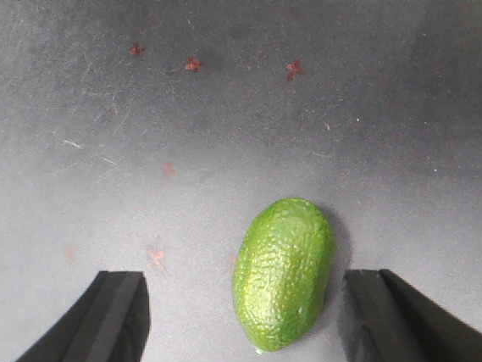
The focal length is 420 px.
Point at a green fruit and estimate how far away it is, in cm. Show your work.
Pixel: (284, 263)
Endpoints: (264, 350), (298, 198)
Apparent span = √((298 - 264)² + (350 - 198)²) = 156 px
Real span ≈ 8.2 cm
Distance = focal length × real span / apparent span = 420 × 8.2 / 156 = 22.1 cm
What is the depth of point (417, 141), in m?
0.257
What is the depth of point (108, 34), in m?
0.324
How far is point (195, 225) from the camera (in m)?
0.275
